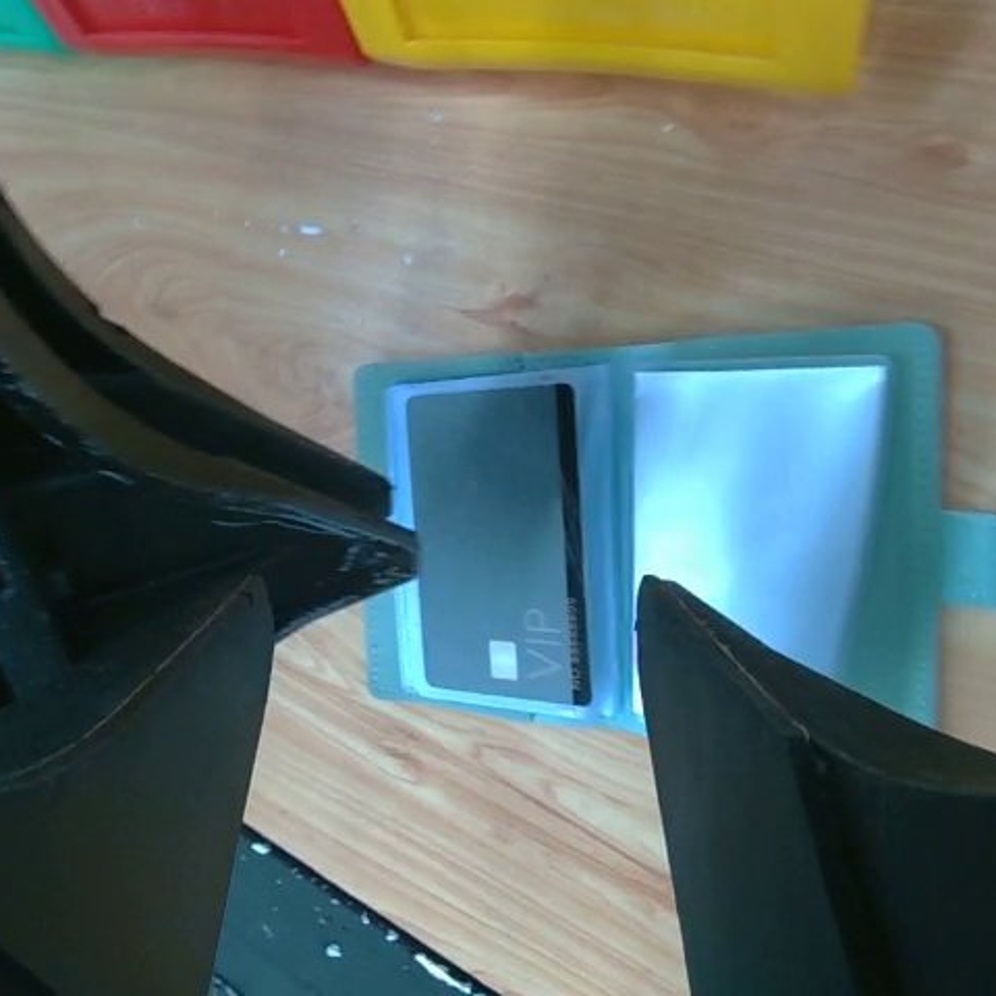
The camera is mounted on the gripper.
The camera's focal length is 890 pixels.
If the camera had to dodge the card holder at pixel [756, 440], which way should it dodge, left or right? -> left
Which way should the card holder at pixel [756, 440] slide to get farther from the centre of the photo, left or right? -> right
